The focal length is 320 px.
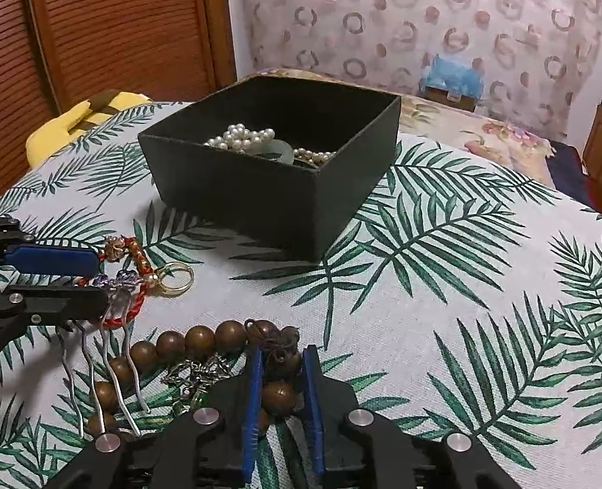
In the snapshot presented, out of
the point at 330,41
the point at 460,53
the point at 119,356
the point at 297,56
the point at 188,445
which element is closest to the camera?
the point at 188,445

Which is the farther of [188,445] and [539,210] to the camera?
[539,210]

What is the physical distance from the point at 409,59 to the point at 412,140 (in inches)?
73.03

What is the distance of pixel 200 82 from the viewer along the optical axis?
1188mm

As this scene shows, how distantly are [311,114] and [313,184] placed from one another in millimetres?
138

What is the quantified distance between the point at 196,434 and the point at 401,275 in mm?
126

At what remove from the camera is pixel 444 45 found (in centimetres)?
151.2

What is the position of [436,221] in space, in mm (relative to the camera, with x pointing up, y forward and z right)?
(16, 191, 87)

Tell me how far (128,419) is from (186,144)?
136mm

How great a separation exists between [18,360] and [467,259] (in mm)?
270

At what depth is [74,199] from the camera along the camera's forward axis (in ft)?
0.767

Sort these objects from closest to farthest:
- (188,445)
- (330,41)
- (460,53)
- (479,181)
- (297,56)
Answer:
(188,445)
(479,181)
(460,53)
(330,41)
(297,56)

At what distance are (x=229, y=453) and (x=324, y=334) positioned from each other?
3.11 inches

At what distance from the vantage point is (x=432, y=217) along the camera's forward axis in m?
0.193

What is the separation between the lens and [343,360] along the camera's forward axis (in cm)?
12.8

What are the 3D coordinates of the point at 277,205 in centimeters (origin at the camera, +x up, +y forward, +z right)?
(1.8, 15.0, -1.1)

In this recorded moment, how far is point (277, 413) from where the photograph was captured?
0.108 m

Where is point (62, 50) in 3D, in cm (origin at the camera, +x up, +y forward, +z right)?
(58.4, 58.9, -65.4)

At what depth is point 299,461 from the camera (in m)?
0.097

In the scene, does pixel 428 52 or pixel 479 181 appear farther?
pixel 428 52

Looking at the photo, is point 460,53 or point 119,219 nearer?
point 119,219

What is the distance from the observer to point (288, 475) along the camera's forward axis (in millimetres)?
94

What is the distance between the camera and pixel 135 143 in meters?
0.302
